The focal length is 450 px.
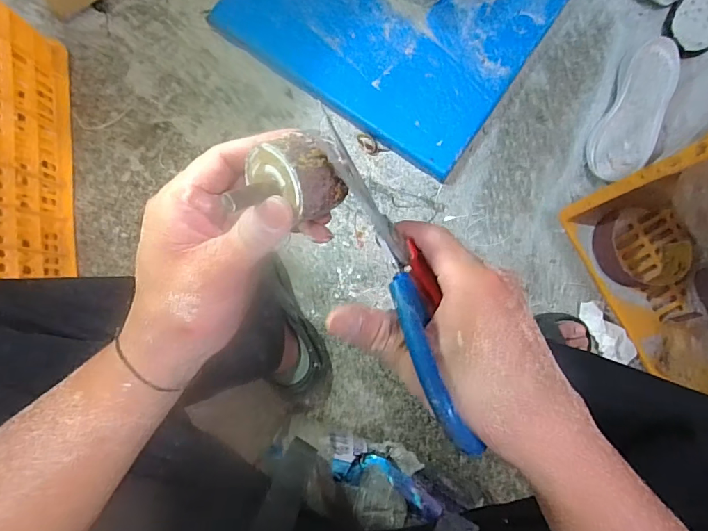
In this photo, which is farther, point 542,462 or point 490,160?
point 490,160

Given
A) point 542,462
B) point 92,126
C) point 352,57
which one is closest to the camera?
point 542,462

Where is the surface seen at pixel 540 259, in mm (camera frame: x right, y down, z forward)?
(330, -11, 769)

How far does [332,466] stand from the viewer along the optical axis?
22.17 inches

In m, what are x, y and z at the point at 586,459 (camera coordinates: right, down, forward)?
(0.112, 0.093, 0.210)

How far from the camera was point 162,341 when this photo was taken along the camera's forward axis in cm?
23.9

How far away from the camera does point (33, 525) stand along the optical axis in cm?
25.3

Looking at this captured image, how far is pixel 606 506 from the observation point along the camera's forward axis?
211 mm

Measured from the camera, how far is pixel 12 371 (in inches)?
12.73

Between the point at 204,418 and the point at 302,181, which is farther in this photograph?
the point at 204,418

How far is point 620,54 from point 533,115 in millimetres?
198

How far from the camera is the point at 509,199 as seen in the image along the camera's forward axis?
780mm

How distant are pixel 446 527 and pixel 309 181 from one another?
309 mm

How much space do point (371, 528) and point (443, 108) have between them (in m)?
0.62

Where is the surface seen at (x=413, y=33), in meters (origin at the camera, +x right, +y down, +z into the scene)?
(0.104, -0.399, 0.756)

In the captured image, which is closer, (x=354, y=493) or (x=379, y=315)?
(x=379, y=315)

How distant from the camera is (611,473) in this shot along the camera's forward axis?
0.704 ft

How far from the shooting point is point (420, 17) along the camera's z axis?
0.76m

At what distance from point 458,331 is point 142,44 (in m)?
0.88

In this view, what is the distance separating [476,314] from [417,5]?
71.3 cm

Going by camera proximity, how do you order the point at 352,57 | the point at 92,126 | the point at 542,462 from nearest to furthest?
the point at 542,462
the point at 352,57
the point at 92,126

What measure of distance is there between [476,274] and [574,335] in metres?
0.59

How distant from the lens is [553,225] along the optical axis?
0.77 m
